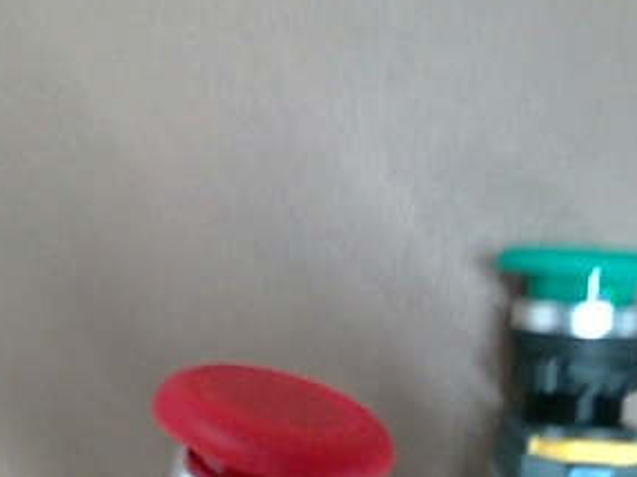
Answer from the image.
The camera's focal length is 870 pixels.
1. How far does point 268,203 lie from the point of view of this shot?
21.7 cm.
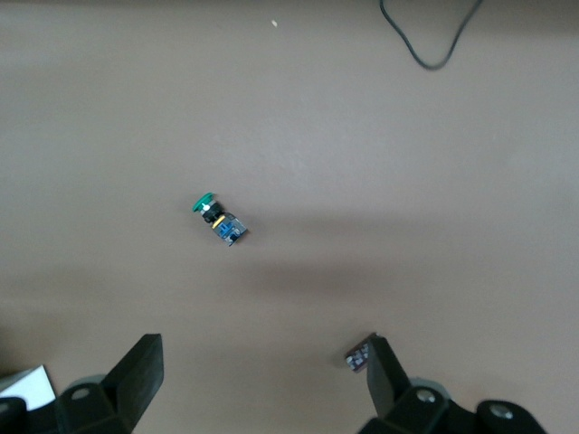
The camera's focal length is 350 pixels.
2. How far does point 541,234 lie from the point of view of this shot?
51.2 cm.
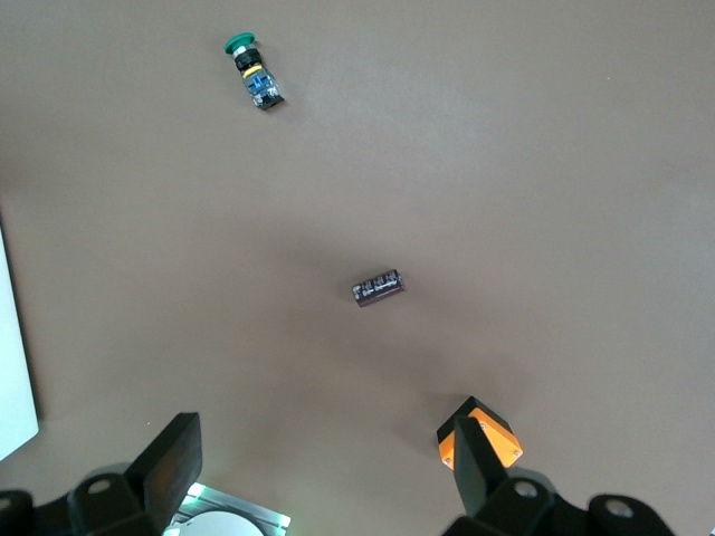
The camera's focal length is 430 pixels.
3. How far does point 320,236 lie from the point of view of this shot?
56.0 cm.
